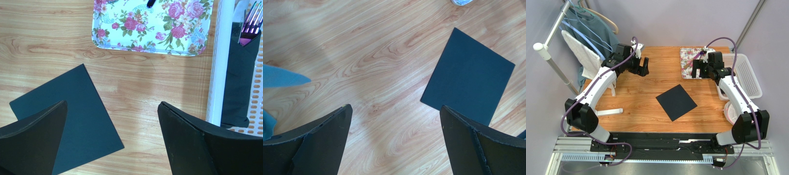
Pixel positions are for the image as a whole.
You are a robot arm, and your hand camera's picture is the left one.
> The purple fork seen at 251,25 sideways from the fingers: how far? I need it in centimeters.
Right 24.3 centimeters.
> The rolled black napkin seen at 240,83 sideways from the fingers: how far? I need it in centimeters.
Right 23.1 centimeters.
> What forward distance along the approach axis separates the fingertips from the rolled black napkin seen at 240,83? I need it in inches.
Approx. 4.0 inches.
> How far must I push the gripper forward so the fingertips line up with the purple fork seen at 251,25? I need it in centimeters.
Approx. 17.4 centimeters.
